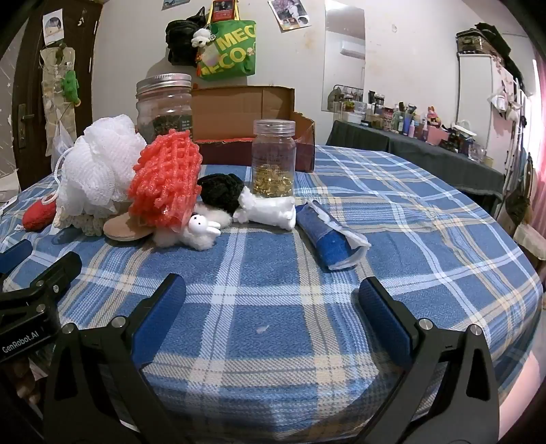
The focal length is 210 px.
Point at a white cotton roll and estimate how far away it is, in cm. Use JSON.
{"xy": [269, 208], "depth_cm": 15.5}
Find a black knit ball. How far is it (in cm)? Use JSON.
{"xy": [220, 191], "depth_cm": 16.1}
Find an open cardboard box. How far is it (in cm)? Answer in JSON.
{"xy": [245, 120], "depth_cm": 48.2}
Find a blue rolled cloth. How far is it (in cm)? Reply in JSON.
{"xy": [330, 236], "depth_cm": 13.2}
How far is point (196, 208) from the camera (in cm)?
16.6
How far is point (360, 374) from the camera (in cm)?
6.3
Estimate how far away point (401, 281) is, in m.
0.111
